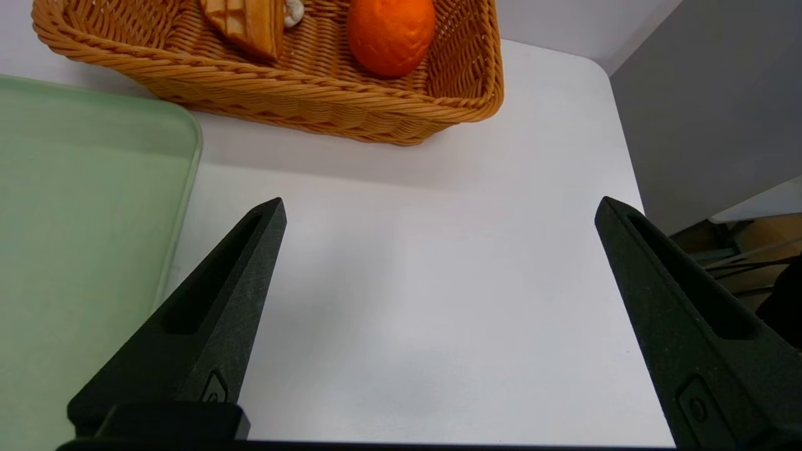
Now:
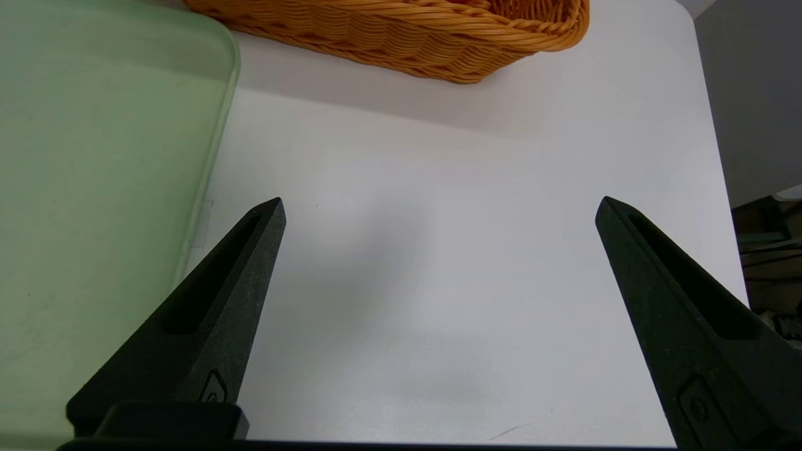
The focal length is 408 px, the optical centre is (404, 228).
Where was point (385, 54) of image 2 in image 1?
[333, 126]
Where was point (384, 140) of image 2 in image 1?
[336, 201]
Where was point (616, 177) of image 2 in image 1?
[549, 220]
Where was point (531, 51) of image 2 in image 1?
[456, 122]
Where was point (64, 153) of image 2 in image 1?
[38, 234]
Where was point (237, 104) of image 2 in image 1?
[201, 178]
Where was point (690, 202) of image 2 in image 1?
hidden
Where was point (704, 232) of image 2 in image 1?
hidden
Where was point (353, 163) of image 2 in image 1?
[308, 225]
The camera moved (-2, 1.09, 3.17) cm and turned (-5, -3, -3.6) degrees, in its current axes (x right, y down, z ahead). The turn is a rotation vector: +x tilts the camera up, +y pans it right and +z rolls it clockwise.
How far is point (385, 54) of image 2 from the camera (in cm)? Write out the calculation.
In image 1: (333, 126)
Lens distortion: small
With the camera's turn undone = (333, 126) rotated by (5, 3, 3.6) degrees = (361, 84)
Shift in y = 84 - 54 = 30 px
Pixels from centre = 84 - 228 = -144 px
Depth = (focal length × move down - pixels from centre × move ahead) / shift = (408 × 1.09 - (-144) × 3.17) / 30 = (444.72 - (-456.48)) / 30 = 901.2 / 30 = 30.0 cm
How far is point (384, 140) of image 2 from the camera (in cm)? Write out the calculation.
In image 1: (336, 201)
Lens distortion: small
With the camera's turn undone = (336, 201) rotated by (5, 3, 3.6) degrees = (360, 162)
Shift in x = 360 - 384 = -24 px
Pixels from centre = 360 - 404 = -44 px
Depth = (focal length × move right - pixels from centre × move ahead) / shift = (408 × (-2) - (-44) × 3.17) / (-24) = (-816 - (-139.48)) / (-24) = -676.52 / (-24) = 28.2 cm
